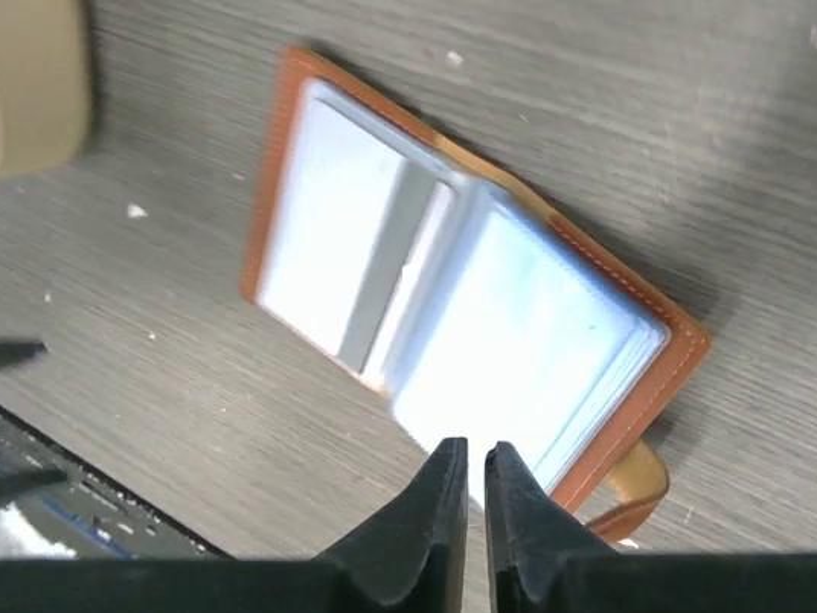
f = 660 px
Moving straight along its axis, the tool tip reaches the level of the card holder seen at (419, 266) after 3.1 inches.
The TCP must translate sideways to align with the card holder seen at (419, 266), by 0.7 inches to the left.
